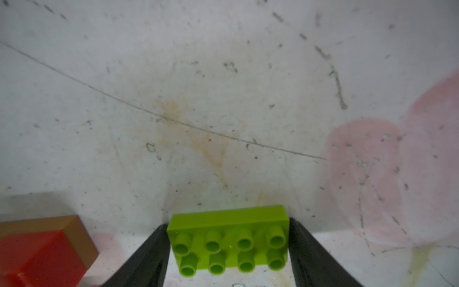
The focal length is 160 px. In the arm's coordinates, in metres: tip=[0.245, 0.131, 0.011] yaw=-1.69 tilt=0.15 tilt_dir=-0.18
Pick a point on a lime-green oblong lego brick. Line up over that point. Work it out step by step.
Lime-green oblong lego brick: pixel (228, 246)
Spot straight below the gripper: (228, 232)
Error right in the picture ≈ 0.000 m
Error up in the picture ≈ -0.002 m
Picture right, in the arm's axes = (cos(yaw), sin(yaw)) = (cos(-1.69), sin(-1.69)) = (-0.119, -0.993)
Picture up, in the arm's axes = (-sin(yaw), cos(yaw)) = (0.993, -0.119)
Move = error right × picture right + error up × picture up = 0.000 × (-0.119, -0.993) + (-0.002) × (0.993, -0.119) = (-0.002, 0.000) m
New position = tip + move = (0.245, 0.131) + (-0.002, 0.000) = (0.243, 0.131) m
Distance to move = √((-0.002)² + 0.000²) = 0.002 m
Lined up before moving (within 0.02 m)? 0.002 < 0.02, so yes
